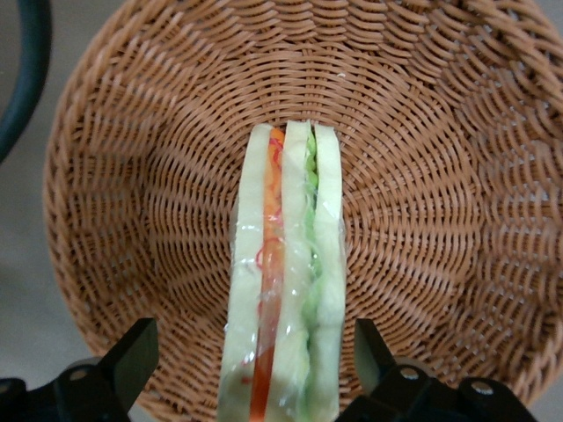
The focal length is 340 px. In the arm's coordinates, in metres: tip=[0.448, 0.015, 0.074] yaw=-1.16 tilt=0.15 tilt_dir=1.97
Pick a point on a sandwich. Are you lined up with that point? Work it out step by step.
Sandwich: pixel (287, 290)
Going straight down, the gripper lands at: (258, 324)
Gap right in the image ≈ 0.017 m
Gap up in the image ≈ 0.026 m
Image right, in the arm's axes = (cos(yaw), sin(yaw)) = (cos(-1.16), sin(-1.16)) = (0.399, -0.917)
Image up, in the arm's axes = (-sin(yaw), cos(yaw)) = (0.917, 0.399)
Move = gap right * image right + gap up * image up = 0.017 * (0.399, -0.917) + 0.026 * (0.917, 0.399) = (0.031, -0.005) m
Goal = tip + move = (0.448, 0.015) + (0.031, -0.005) = (0.479, 0.010) m
Length of the move = sqrt(0.031^2 + (-0.005)^2) = 0.031 m
Lined up (within 0.02 m)? 0.031 >= 0.02, so no
